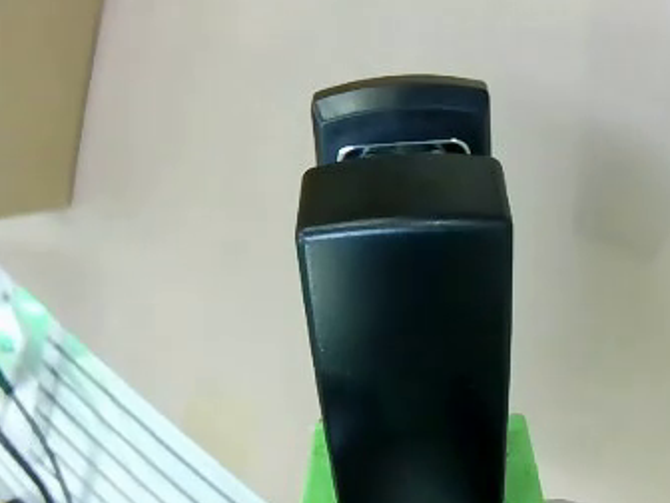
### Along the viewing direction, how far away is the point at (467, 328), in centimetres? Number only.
9.9

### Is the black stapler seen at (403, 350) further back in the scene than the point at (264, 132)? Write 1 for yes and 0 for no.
0

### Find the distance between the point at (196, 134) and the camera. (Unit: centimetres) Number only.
32.6

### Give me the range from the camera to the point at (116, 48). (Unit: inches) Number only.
13.6

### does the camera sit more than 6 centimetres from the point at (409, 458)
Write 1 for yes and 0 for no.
1

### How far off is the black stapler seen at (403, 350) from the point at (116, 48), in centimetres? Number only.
29.5

